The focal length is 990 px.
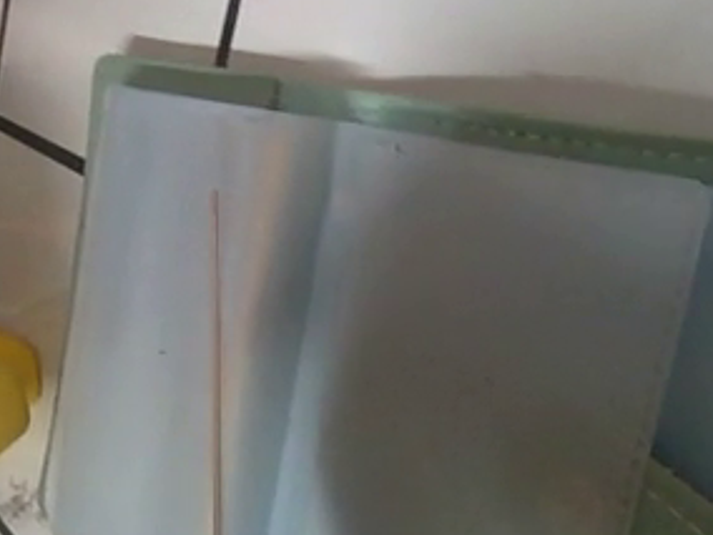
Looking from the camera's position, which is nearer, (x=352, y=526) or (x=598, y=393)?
(x=598, y=393)

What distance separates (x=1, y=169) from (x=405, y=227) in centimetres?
15.2

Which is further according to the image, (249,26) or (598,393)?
(249,26)

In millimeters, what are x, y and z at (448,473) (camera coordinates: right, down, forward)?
(12, 27, 132)

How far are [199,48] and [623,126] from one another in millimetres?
92

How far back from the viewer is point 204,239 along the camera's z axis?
0.170 m

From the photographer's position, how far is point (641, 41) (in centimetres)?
12.6

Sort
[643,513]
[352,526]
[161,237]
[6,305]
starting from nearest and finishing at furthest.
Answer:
[643,513] → [352,526] → [161,237] → [6,305]

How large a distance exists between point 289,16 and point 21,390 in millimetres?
103

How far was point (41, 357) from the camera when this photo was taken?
23.4 centimetres

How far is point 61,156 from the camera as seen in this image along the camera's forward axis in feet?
0.752

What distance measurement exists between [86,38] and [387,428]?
0.129m

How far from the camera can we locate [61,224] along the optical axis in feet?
0.749

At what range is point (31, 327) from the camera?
0.239 metres

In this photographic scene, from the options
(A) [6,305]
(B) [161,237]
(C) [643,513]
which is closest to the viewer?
(C) [643,513]

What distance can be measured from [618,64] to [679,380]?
0.040 m

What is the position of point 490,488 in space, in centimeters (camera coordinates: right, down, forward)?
(1.6, 2.8, 12.7)

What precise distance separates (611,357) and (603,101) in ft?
0.109

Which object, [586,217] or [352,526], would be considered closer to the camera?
[586,217]

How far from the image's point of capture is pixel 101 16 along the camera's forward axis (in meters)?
0.218

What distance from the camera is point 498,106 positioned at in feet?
0.462

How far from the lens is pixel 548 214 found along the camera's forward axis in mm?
125

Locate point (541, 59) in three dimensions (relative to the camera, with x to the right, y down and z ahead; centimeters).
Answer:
(2.4, -2.7, 13.7)
